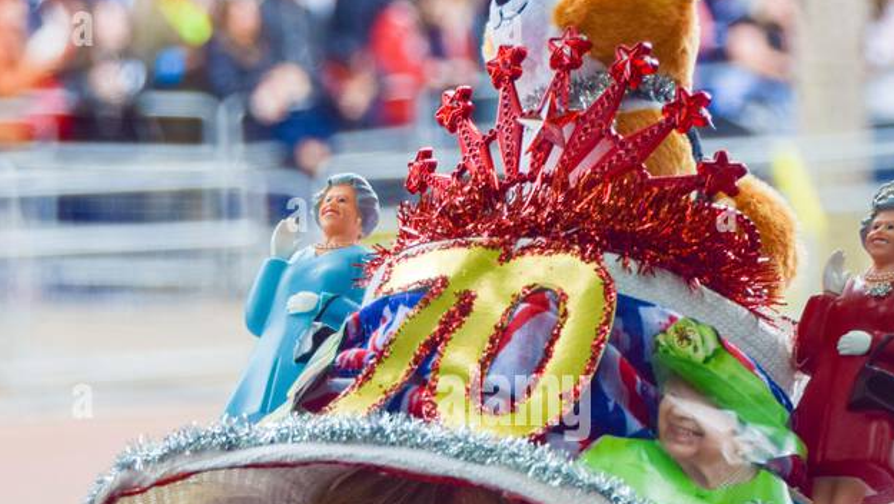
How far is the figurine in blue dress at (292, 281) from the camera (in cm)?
229.9
